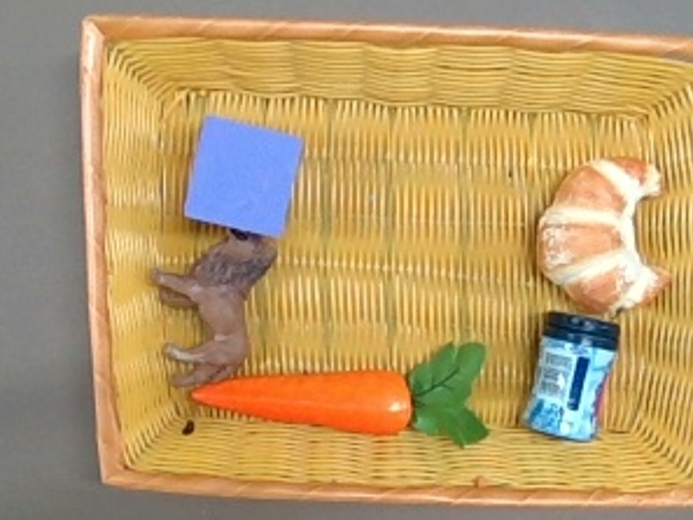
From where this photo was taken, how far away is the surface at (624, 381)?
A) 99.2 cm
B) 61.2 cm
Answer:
B
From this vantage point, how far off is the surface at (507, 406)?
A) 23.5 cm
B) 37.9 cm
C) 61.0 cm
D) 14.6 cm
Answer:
C
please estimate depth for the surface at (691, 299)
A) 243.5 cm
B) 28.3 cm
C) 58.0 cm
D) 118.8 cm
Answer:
C
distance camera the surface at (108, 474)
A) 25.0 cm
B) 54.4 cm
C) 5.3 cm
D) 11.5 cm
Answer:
B
